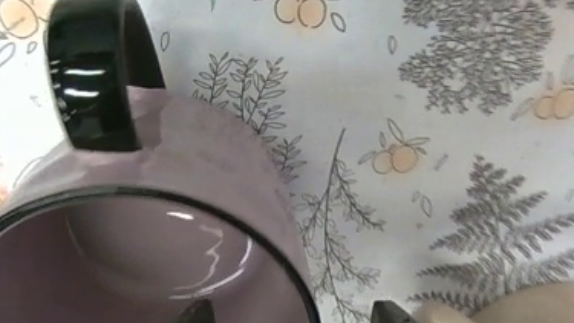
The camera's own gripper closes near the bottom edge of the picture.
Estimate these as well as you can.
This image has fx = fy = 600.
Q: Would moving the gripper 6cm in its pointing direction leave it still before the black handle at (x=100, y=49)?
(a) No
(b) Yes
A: a
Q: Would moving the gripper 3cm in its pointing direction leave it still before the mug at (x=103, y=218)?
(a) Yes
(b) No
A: a
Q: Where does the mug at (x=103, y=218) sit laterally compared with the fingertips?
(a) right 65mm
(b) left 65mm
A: b
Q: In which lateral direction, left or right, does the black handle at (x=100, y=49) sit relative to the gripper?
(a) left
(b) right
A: a
